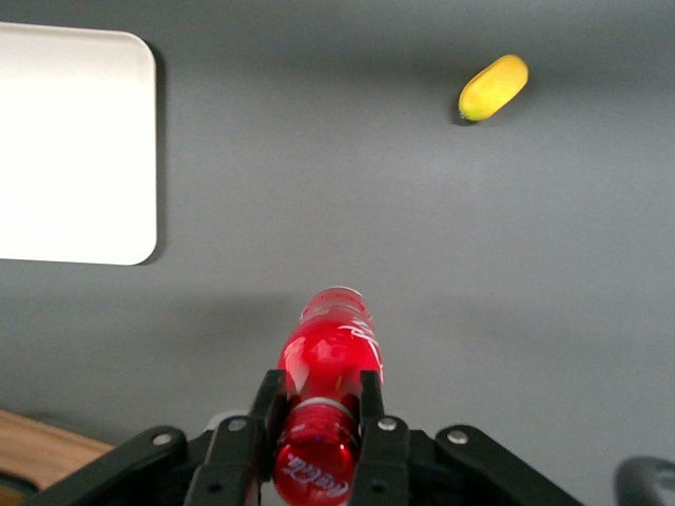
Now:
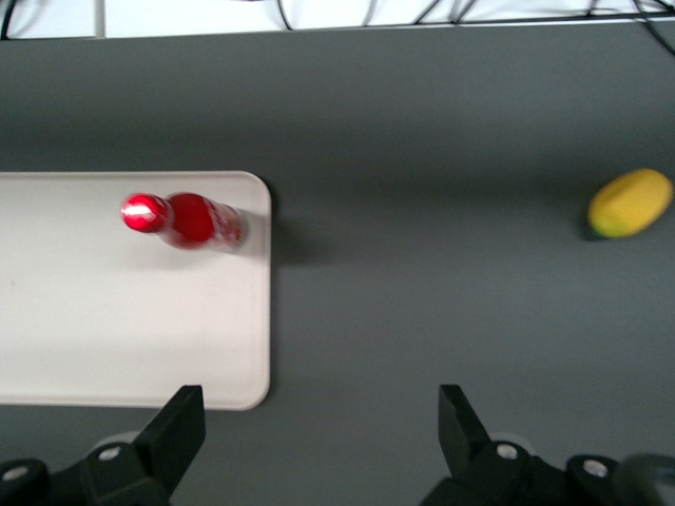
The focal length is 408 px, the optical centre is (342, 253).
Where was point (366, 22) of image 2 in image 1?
out of view
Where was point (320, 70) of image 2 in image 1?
out of view
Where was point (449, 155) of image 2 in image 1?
[334, 31]
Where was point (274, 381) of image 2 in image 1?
[162, 241]
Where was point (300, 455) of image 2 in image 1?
[186, 309]
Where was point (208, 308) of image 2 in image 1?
[97, 169]
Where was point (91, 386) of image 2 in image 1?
out of view
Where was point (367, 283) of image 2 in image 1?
[250, 152]
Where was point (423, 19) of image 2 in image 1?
out of view
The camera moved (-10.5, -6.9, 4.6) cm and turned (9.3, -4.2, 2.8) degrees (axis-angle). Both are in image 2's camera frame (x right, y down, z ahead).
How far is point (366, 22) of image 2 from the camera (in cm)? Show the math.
Same point in image 1: out of view, so can't triangulate
Depth by eye ≈ 46.9 cm
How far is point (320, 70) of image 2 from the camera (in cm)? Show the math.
Same point in image 1: out of view, so can't triangulate
Depth by eye ≈ 46.6 cm
